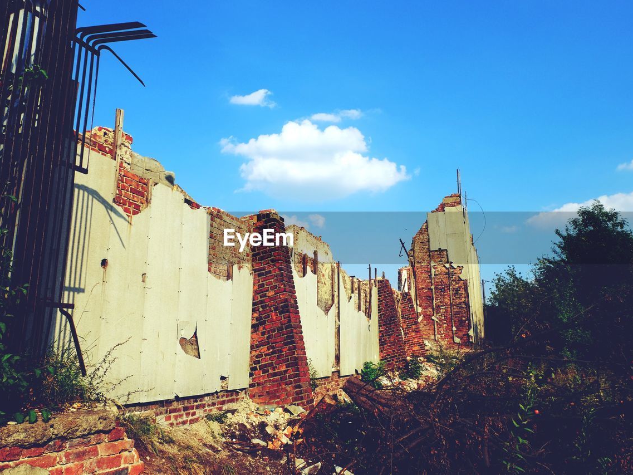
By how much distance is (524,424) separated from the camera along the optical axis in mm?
5157

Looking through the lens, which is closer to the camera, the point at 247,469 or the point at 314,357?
the point at 247,469

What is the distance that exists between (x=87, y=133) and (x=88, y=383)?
2.84 meters

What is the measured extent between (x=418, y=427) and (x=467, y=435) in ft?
1.82

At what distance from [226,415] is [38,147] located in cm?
442

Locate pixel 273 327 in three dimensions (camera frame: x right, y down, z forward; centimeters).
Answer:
(-73, 153, 778)

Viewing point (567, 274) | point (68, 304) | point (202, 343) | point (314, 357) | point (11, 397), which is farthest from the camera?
point (567, 274)

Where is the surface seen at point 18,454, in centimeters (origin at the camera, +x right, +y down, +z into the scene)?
(-229, 167, 348)

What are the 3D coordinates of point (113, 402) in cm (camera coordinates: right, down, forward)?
(-220, 179, 490)

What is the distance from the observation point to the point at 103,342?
198 inches

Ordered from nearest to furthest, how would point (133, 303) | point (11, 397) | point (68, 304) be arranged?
point (11, 397) < point (68, 304) < point (133, 303)

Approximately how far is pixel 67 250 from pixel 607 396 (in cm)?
734

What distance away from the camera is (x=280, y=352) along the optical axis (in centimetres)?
772

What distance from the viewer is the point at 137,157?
5879mm

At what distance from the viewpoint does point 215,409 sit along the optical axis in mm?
6712

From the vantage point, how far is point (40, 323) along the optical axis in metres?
4.29

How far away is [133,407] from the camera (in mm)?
5321

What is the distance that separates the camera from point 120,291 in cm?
535

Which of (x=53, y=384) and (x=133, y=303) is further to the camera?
(x=133, y=303)

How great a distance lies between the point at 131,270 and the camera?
5.55 m

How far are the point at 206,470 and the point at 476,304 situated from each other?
1757 centimetres

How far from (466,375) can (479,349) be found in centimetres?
1336

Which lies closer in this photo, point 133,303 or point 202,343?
point 133,303
